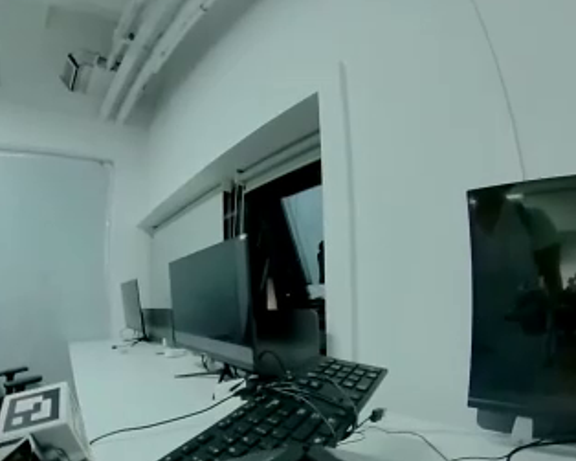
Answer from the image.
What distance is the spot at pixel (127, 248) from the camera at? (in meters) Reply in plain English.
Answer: I'd estimate 2.56 m.
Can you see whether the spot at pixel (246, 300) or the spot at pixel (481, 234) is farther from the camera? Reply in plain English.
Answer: My answer is the spot at pixel (246, 300).
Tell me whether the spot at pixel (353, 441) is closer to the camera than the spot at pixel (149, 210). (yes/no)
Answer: Yes.
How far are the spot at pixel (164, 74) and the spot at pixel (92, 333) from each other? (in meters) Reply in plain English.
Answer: Roughly 2.65 m.
